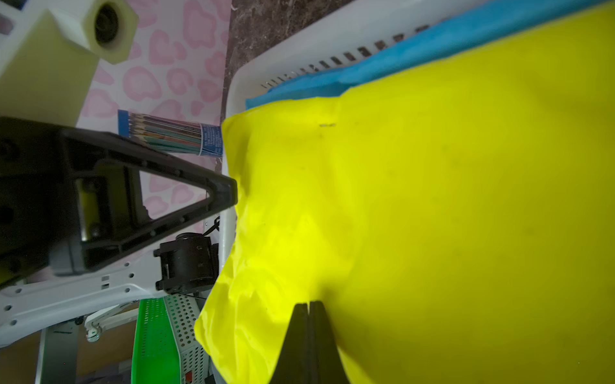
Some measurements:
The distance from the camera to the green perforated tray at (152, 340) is 57cm.
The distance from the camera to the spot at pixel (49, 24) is 9cm.
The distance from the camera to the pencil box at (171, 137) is 41cm.
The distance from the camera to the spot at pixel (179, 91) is 54cm.
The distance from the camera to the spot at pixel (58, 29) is 9cm.
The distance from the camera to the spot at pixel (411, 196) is 7cm.
